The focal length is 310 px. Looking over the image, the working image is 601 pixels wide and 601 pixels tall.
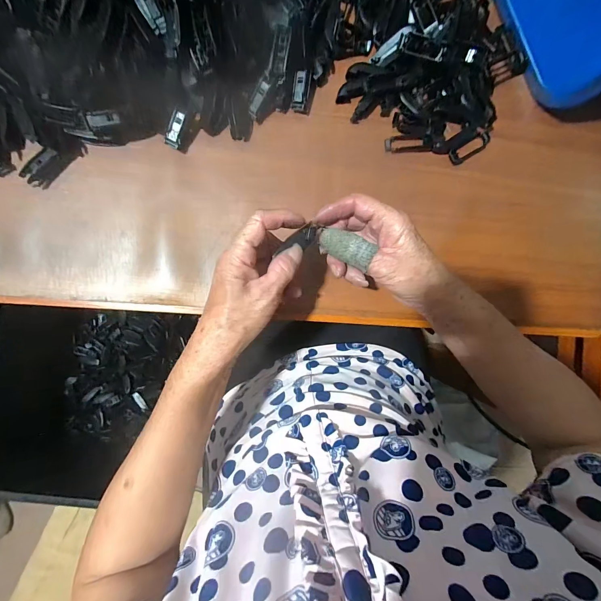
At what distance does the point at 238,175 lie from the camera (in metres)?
0.35

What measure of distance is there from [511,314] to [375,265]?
0.25 m

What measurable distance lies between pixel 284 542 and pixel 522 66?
549 mm

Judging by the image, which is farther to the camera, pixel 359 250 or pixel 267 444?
pixel 267 444

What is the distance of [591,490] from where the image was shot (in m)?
0.24

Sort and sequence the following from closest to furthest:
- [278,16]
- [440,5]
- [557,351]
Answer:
[278,16] < [440,5] < [557,351]

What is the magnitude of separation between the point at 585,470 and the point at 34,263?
544 millimetres

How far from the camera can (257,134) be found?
13.79 inches

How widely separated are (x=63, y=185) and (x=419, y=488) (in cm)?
45.3

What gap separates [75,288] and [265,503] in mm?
287

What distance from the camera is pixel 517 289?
0.38 meters

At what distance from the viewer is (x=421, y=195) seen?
14.44 inches

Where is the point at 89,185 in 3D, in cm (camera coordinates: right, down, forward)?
(-22.5, -12.3, 33.5)

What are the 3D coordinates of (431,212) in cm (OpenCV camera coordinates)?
(15.6, -10.5, 37.3)

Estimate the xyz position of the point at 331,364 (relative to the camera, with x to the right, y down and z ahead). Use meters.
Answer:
(0.042, 0.087, 0.423)

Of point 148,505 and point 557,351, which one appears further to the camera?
point 557,351

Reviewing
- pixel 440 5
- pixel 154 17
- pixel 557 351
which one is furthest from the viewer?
pixel 557 351

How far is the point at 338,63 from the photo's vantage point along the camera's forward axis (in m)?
0.36

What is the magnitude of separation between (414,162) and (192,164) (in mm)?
252

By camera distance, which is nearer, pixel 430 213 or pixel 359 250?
pixel 359 250

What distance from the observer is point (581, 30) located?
383 millimetres

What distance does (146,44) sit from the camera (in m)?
0.28

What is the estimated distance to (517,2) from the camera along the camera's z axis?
1.429 ft
